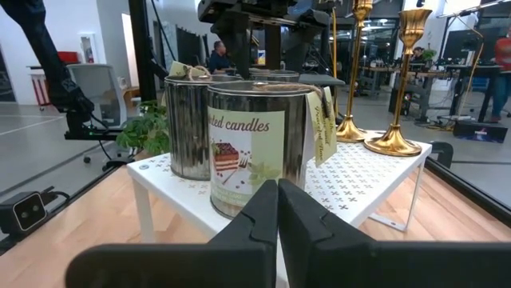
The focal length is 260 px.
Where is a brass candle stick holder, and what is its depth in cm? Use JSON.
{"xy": [391, 144], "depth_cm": 31.7}
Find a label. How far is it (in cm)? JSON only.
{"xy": [245, 132], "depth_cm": 15.8}
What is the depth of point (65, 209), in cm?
44.0
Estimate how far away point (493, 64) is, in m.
3.473
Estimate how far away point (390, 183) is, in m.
0.238
